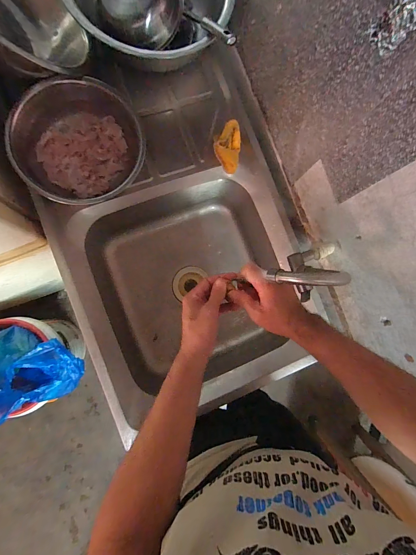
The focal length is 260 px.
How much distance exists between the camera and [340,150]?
45.3cm

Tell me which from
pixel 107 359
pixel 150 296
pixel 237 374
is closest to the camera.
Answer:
pixel 107 359

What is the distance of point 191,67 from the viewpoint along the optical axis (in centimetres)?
63.8

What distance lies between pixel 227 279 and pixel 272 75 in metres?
0.460

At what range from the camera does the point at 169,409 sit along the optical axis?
353mm

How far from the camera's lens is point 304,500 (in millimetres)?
280

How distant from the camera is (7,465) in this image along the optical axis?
127.6 centimetres

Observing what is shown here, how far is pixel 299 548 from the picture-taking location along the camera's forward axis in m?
0.228

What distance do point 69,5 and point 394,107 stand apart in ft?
1.933

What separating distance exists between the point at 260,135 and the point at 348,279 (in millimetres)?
485

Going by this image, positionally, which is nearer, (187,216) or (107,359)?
(107,359)

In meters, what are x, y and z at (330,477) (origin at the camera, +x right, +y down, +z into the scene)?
(0.141, 0.230, 0.305)

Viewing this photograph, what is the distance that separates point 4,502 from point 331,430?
1640 millimetres

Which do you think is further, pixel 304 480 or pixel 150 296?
pixel 150 296

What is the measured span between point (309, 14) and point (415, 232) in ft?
1.256

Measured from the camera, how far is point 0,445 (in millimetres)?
1269

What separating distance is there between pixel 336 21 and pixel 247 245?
490mm

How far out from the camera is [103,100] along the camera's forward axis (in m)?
0.545

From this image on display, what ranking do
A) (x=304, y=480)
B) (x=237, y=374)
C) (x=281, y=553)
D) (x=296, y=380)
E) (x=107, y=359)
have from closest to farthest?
1. (x=281, y=553)
2. (x=304, y=480)
3. (x=107, y=359)
4. (x=237, y=374)
5. (x=296, y=380)

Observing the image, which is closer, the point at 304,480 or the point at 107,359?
the point at 304,480

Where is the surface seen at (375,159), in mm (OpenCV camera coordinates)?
(252, -177, 397)

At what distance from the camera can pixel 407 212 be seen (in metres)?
0.379

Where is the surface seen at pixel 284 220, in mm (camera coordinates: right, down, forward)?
(180, -136, 626)
